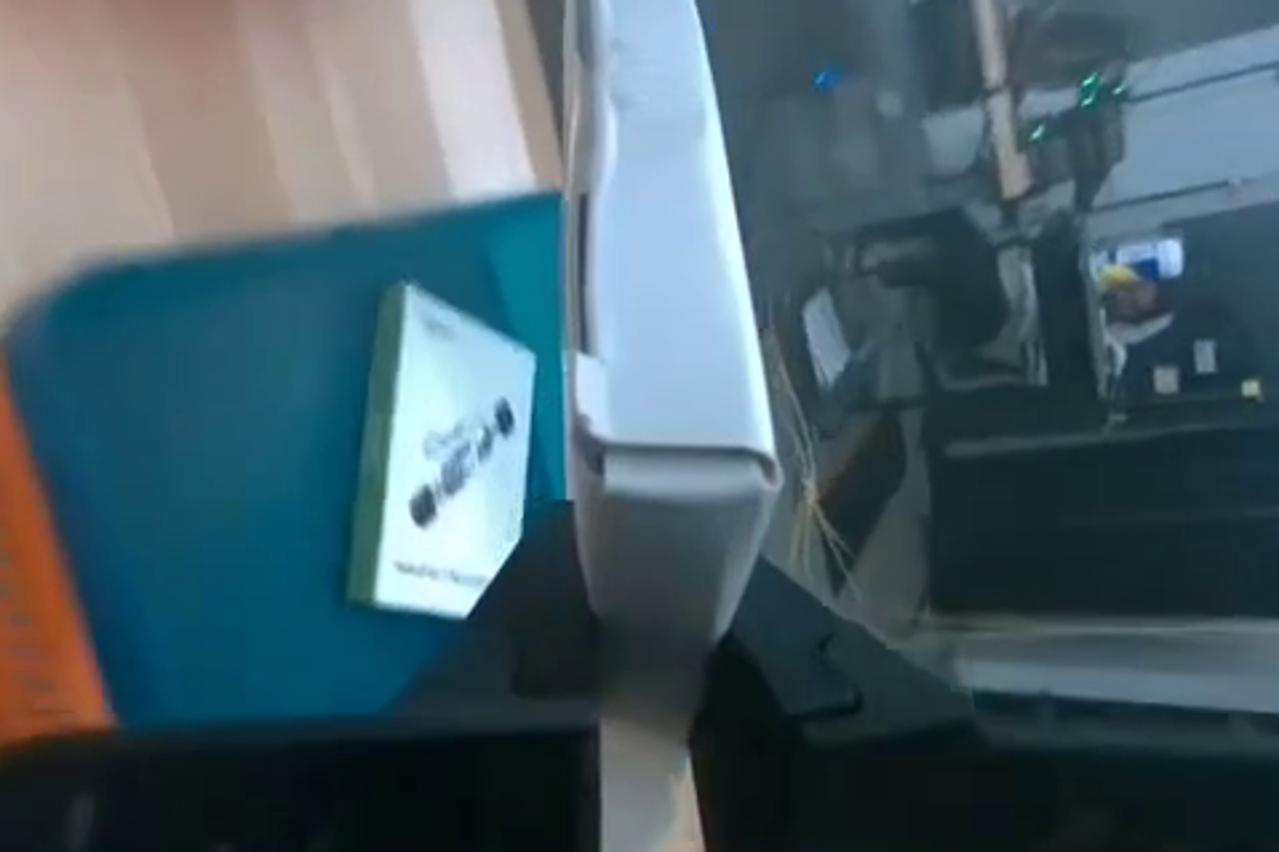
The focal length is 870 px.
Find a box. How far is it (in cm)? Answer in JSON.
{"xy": [441, 495], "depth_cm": 33.9}
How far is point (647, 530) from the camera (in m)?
0.07
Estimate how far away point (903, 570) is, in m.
3.90
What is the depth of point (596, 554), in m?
0.07
